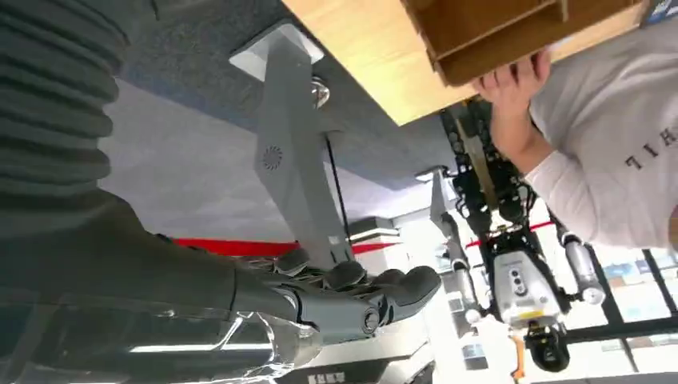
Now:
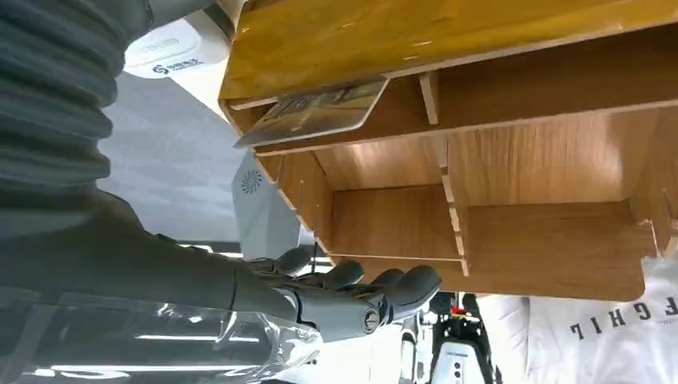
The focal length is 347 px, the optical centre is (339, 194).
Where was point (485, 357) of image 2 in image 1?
[539, 256]
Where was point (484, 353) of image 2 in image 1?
[536, 254]
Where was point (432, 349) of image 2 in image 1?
[486, 268]
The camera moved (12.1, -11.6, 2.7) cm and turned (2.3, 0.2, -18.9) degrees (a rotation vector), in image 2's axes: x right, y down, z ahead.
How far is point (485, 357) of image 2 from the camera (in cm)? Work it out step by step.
Same point in image 1: (539, 256)
Lens distortion: small
Without the rotation = (539, 256) rotated by (-2.3, -0.2, 18.9) degrees = (506, 332)
Shift in y = 332 − 357 = -25 px
Pixels from centre = 332 − 194 = 138 px
Depth = (focal length × move down − pixels from centre × move ahead) ÷ shift = (347 × (-11.6) − 138 × 2.7) ÷ (-25) = (-4025.2 − 372.6) ÷ (-25) = -4397.8 ÷ (-25) = 175.9 cm
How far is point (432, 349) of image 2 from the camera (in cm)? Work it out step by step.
Same point in image 1: (486, 268)
Lens distortion: small
Without the rotation = (486, 268) rotated by (-2.3, -0.2, 18.9) degrees = (452, 326)
Shift in y = 326 − 349 = -23 px
Pixels from centre = 326 − 194 = 132 px
Depth = (focal length × move down − pixels from centre × move ahead) ÷ shift = (347 × (-11.6) − 132 × 2.7) ÷ (-23) = (-4025.2 − 356.4) ÷ (-23) = -4381.6 ÷ (-23) = 190.5 cm
